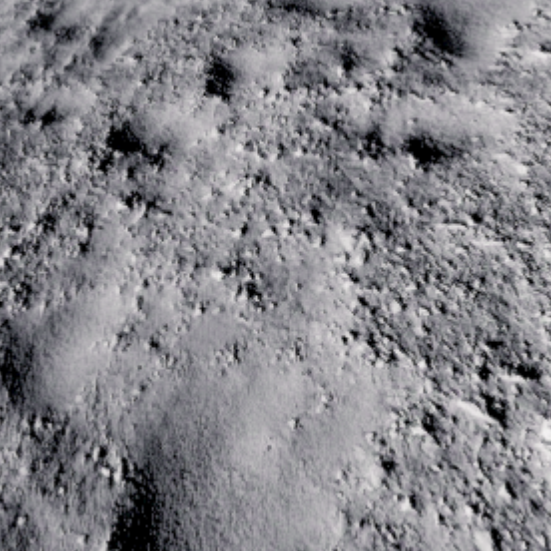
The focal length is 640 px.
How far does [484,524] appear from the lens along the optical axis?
2762 mm

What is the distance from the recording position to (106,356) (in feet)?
13.3

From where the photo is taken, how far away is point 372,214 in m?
3.97

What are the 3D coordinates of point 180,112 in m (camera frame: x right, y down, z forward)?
(-0.86, -1.47, 5.52)

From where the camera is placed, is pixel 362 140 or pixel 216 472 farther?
pixel 362 140

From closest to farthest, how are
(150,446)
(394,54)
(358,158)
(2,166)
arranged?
(150,446) → (358,158) → (394,54) → (2,166)

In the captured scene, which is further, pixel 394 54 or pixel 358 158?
pixel 394 54

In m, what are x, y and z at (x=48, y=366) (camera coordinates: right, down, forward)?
(-1.48, 0.56, 4.18)

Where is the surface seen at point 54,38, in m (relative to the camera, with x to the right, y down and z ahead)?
(-2.86, -3.07, 7.80)

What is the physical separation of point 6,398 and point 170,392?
1.21 meters

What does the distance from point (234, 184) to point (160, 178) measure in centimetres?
74

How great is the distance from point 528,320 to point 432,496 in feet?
3.15

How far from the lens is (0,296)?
482 centimetres

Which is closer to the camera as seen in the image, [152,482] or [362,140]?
[152,482]

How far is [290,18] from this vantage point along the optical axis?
5841mm

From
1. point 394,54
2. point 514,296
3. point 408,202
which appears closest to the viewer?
point 514,296

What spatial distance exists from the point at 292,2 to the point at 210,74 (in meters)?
1.16

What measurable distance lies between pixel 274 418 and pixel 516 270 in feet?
4.78

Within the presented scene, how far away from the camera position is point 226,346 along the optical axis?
148 inches

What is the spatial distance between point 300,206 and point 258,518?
196 cm

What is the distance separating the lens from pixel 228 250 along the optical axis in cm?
424

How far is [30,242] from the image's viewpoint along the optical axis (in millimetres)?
5125

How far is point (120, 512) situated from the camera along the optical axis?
3369mm
